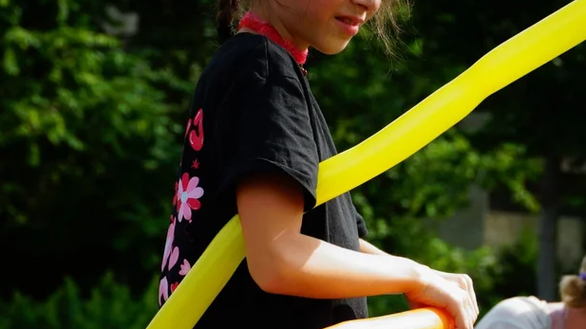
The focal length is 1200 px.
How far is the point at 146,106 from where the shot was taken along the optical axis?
9.97m

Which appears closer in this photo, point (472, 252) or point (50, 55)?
point (50, 55)

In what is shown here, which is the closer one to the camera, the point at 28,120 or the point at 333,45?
the point at 333,45

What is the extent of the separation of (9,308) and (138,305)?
3.26ft

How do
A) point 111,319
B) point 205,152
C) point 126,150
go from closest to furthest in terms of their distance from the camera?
point 205,152 → point 111,319 → point 126,150

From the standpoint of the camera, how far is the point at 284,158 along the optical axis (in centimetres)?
170

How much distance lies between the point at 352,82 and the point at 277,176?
855 centimetres

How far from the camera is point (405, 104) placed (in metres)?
9.77

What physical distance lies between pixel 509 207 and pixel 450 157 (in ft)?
24.4

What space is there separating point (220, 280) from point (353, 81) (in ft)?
28.0

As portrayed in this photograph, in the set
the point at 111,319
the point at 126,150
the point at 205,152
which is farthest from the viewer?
the point at 126,150

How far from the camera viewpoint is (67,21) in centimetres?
1052

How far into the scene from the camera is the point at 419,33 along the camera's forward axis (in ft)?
26.9

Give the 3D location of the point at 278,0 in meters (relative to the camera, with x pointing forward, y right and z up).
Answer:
(1.91, -0.02, 0.26)

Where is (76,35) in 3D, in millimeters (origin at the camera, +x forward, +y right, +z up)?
(9956, -1759, 1047)

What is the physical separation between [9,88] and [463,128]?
4.14 metres

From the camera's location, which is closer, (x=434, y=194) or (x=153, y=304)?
(x=153, y=304)

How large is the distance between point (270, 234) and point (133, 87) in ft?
28.1

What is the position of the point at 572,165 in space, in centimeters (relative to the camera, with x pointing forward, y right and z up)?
(877, 206, 0)

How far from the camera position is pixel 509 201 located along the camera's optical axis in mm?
18299

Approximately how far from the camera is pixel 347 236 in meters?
1.95

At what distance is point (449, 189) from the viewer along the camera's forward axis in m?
11.2

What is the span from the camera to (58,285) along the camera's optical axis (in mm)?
12786
